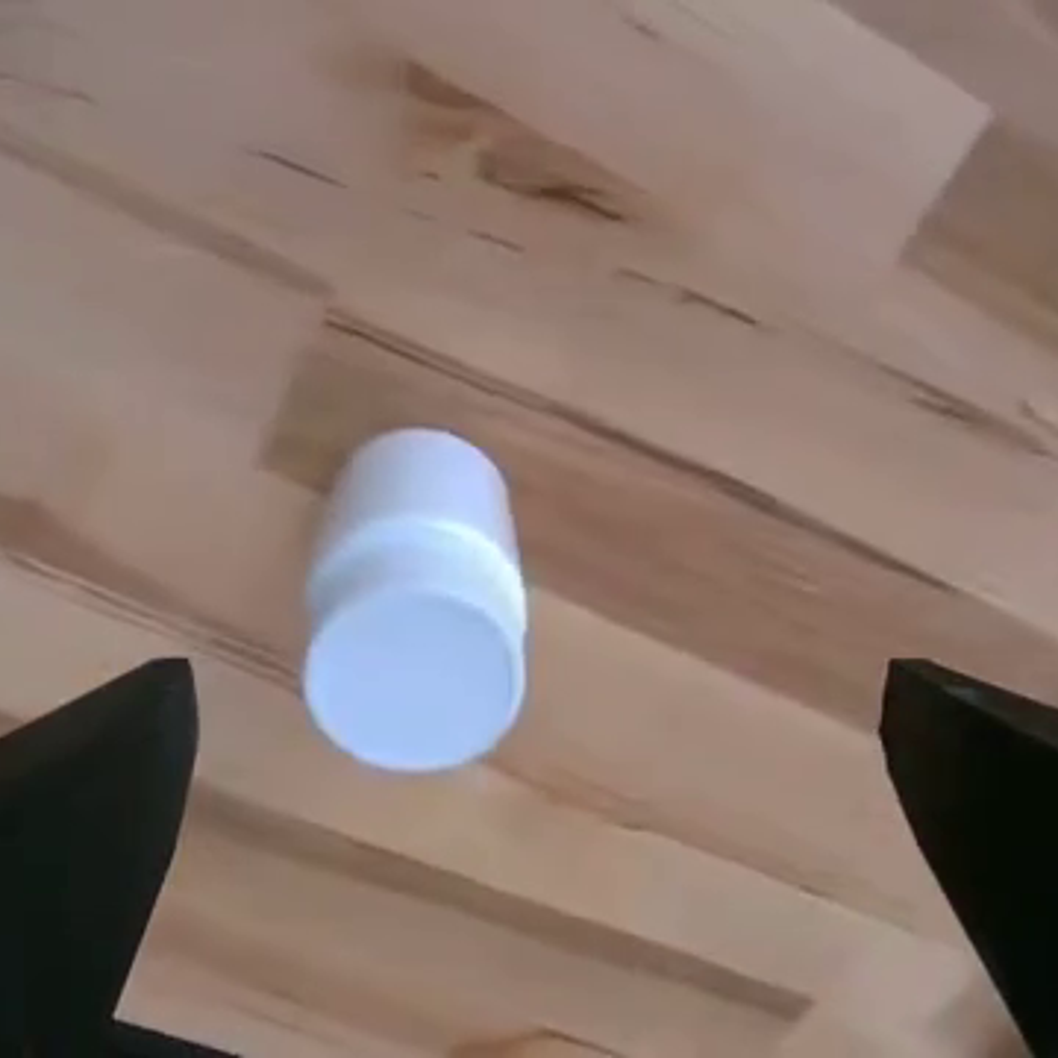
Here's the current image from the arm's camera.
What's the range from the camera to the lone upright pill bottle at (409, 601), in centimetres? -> 15
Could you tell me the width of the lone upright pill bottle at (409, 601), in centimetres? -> 4
